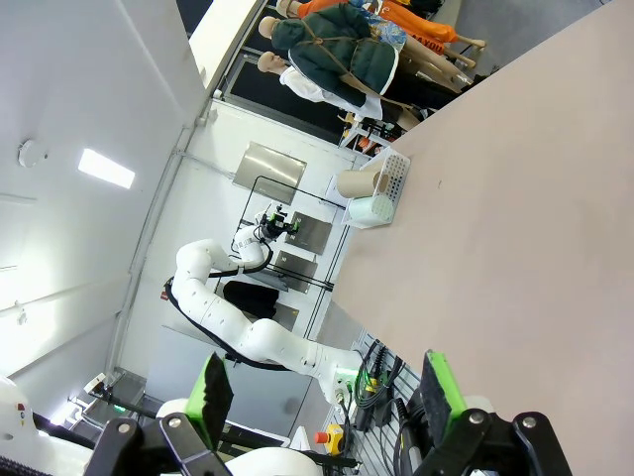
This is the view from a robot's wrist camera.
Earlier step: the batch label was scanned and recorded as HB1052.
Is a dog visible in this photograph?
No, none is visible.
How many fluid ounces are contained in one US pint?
One US pint contains 16 US fluid ounces.
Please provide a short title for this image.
Robotic Workspace Viewed from a Gripper
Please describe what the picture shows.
The picture shows a tilted view of an indoor workspace with a white robotic arm, a broad pale tabletop, a white container holding rolls, clothed mannequins, and black and green gripper fingers in the foreground.
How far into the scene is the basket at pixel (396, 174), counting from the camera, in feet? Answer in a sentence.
I'd say 3.1 ft.
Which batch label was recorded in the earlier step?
The recorded batch label was HB1052.
